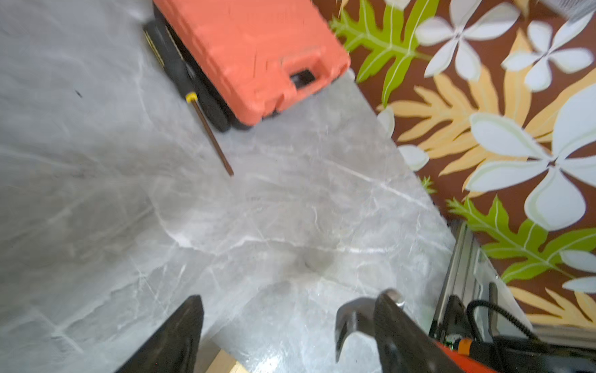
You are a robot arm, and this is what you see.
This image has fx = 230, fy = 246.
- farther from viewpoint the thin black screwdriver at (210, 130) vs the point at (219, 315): thin black screwdriver at (210, 130)
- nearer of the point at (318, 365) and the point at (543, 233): point at (318, 365)
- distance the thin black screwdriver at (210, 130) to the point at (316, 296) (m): 0.233
